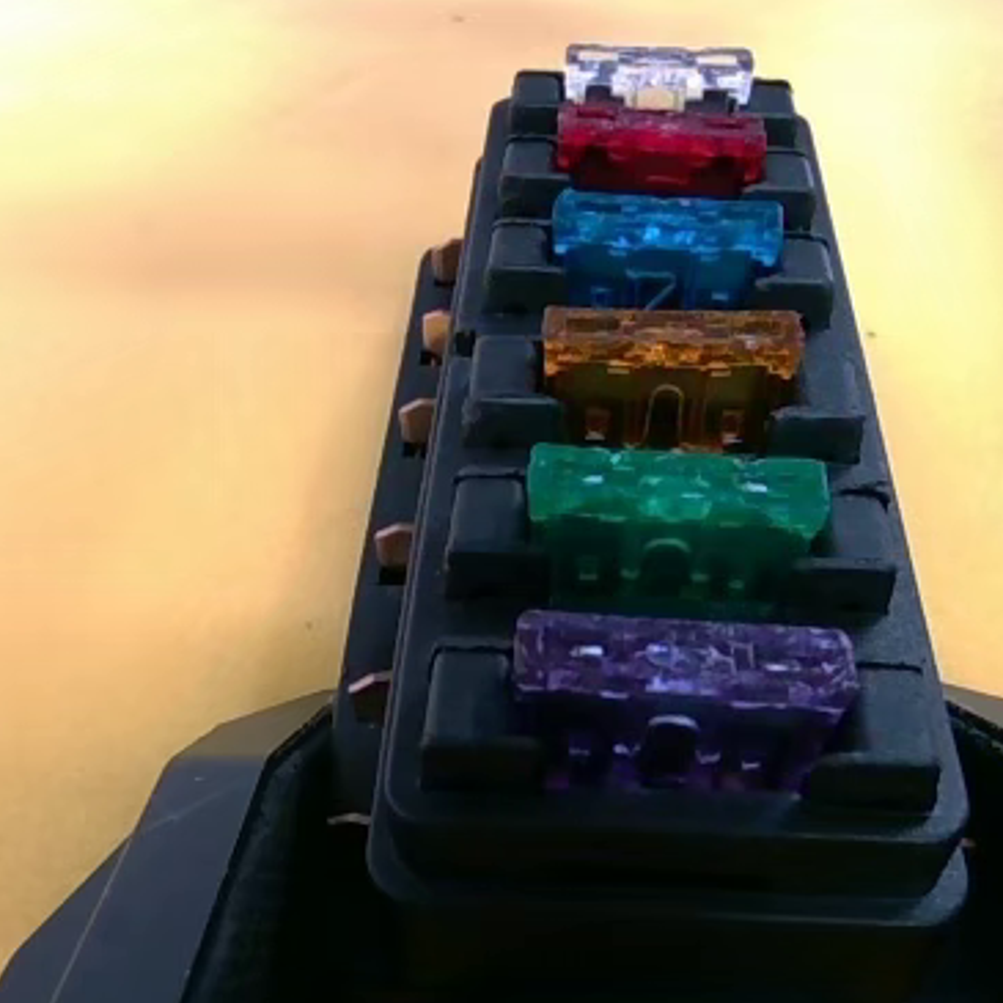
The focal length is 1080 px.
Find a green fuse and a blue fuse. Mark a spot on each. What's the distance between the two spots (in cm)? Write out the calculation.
Green fuse: at (649, 528), depth ≈ 7.5 cm
Blue fuse: at (638, 254), depth ≈ 10.4 cm
Difference across the image ≈ 2.9 cm
Depth difference = 10.4 - 7.5 = 2.9 cm
Total distance = sqrt(difference across the image^2 + depth difference^2) = sqrt(2.9^2 + 2.9^2) = 4.1 cm
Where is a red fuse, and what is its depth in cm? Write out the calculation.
Position in the image: (614, 147)
Edge pixels: (559, 143), (762, 159)
Size in the image = sqrt((762 - 559)^2 + (159 - 143)^2) = 204 px
Actual size ≈ 2.2 cm
Distance from the camera = focal length * actual size / size in the image = 1080 * 2.2 / 204 = 11.6 cm
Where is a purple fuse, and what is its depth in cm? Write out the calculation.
Position in the image: (649, 702)
Edge pixels: (514, 694), (844, 711)
Size in the image = sqrt((844 - 514)^2 + (711 - 694)^2) = 330 px
Actual size ≈ 2.0 cm
Distance from the camera = focal length * actual size / size in the image = 1080 * 2.0 / 330 = 6.5 cm
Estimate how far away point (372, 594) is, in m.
0.10
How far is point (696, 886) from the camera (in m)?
0.07
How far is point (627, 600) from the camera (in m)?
0.08
